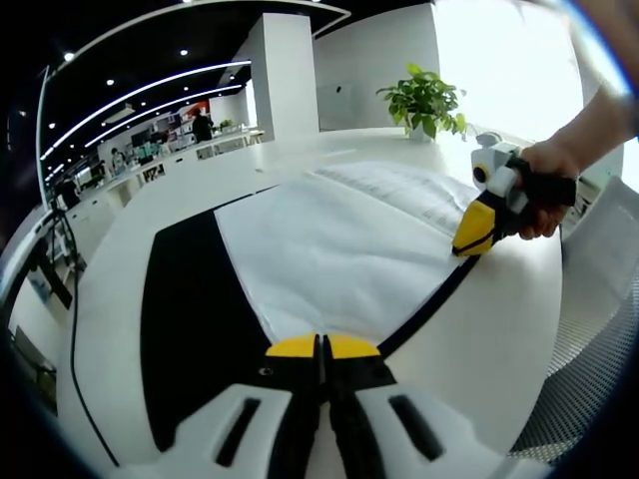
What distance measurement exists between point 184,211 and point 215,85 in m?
7.067

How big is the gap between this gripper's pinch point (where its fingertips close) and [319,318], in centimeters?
1.9

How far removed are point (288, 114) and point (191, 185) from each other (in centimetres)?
253.8

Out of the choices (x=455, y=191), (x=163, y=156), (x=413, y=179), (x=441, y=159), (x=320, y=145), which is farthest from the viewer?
(x=163, y=156)

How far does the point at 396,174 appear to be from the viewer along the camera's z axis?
35.0 cm

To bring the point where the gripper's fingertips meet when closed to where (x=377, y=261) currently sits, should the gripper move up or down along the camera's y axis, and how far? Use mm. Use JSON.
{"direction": "up", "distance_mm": 40}

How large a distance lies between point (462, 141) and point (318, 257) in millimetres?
1289

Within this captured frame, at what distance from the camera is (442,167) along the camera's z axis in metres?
0.426

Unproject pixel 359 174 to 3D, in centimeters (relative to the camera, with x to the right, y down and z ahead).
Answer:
(6.5, -11.1, 34.6)

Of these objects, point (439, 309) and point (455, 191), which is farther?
point (455, 191)

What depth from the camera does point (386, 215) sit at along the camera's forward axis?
226 millimetres

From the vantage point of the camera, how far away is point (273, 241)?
0.697ft

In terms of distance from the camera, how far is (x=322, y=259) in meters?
0.181

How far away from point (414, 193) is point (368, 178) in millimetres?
87

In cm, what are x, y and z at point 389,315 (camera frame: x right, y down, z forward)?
(4.5, 5.1, 12.8)

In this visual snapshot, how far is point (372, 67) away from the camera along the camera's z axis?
223.2 centimetres

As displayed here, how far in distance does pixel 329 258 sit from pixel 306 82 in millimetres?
3121

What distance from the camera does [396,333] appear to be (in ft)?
0.388

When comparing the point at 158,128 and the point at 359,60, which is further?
the point at 158,128

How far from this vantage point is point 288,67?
6.919ft

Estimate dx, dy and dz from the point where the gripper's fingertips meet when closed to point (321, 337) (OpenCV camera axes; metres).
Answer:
(-0.003, 0.002, 0.004)

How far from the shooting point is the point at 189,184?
49.0 cm

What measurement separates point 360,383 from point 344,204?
0.217 metres

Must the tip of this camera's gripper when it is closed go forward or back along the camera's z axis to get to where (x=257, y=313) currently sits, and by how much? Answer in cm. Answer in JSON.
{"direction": "forward", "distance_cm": 2.5}

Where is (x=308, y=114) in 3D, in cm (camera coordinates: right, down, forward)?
(-19.9, -179.0, 264.0)

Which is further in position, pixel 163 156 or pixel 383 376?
pixel 163 156

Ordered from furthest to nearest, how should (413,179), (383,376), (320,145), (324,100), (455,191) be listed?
(324,100)
(320,145)
(413,179)
(455,191)
(383,376)
